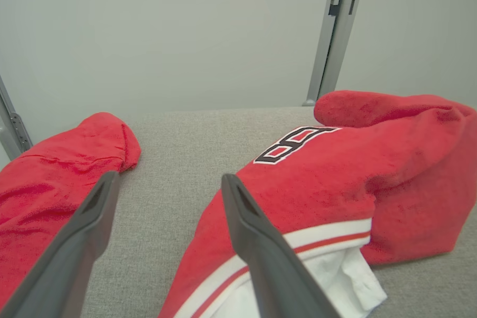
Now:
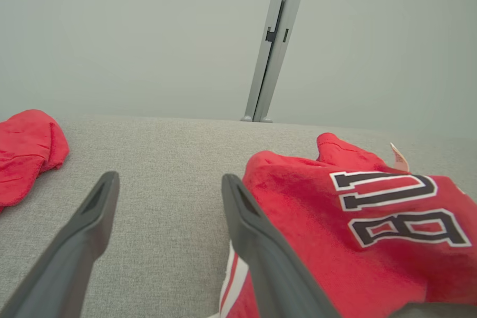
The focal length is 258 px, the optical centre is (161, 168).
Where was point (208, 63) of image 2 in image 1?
[264, 46]
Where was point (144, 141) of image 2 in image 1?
[212, 135]
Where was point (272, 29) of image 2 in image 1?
[335, 2]
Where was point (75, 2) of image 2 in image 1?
[125, 2]
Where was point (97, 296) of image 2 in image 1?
hidden
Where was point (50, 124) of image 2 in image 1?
[122, 126]
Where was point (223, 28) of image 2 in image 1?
[280, 7]
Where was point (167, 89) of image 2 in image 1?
[221, 80]
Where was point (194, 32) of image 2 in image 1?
[248, 16]
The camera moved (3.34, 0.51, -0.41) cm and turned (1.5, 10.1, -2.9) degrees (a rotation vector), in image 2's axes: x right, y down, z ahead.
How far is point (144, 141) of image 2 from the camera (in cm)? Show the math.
Same point in image 1: (212, 135)
Lens distortion: small
Without the rotation = (212, 135) rotated by (-1.5, -10.1, 2.9) degrees = (167, 144)
Shift in x = 167 - 144 = 23 px
Pixels from centre = 167 - 161 = 6 px
Depth = (focal length * move right - pixels from centre * move ahead) / shift = (258 * 3.34 - 6 * (-0.41)) / 23 = (861.72 - (-2.46)) / 23 = 864.18 / 23 = 37.6 cm
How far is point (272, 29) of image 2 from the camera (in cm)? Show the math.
Same point in image 1: (335, 2)
Lens distortion: too large to triangulate
Estimated depth ≈ 70.1 cm
